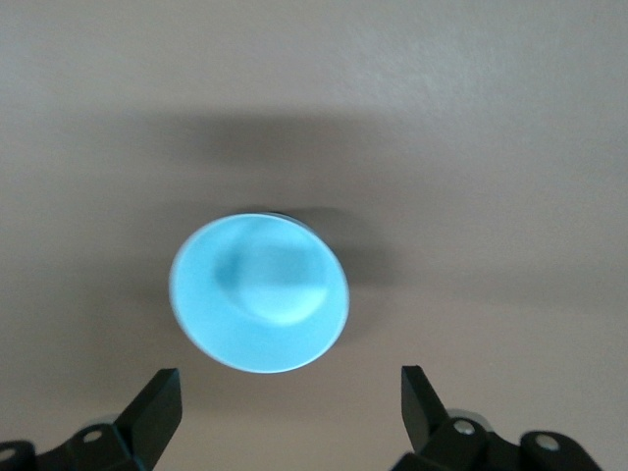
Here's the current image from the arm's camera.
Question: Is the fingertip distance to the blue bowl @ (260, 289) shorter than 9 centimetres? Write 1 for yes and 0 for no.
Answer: 0

